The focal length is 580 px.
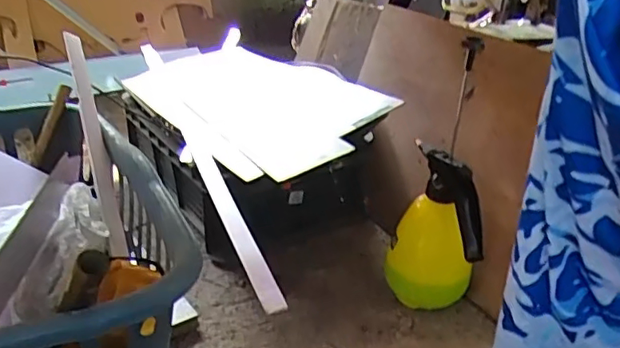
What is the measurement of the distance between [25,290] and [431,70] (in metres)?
0.83

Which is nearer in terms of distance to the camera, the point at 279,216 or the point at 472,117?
the point at 472,117

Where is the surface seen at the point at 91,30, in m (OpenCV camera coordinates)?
(-0.944, -0.619, 2.500)

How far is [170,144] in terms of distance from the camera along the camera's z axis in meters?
1.20

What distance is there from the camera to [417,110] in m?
1.13

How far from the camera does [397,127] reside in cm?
115.4

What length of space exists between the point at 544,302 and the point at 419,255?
0.53 m

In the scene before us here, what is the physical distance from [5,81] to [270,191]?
5.011 ft

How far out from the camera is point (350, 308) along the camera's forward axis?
99.2 cm

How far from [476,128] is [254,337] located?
52.2 centimetres

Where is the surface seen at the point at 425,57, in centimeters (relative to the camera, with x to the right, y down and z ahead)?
(23.5, -23.6, 117.7)

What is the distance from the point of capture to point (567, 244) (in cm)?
35.7

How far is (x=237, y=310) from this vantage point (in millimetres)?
976

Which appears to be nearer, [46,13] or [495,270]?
[495,270]

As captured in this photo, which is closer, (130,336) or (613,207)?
(613,207)

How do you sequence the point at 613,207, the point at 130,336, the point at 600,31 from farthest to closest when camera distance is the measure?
the point at 130,336 > the point at 613,207 > the point at 600,31

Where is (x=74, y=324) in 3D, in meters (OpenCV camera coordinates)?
(-0.212, 0.136, 0.522)

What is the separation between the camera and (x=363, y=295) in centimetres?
103.4

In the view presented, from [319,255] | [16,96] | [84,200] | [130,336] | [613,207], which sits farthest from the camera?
[16,96]

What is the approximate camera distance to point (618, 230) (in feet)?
1.08

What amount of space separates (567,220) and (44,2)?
2521mm

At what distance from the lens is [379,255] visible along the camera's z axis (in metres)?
1.16

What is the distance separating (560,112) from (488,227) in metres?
0.71
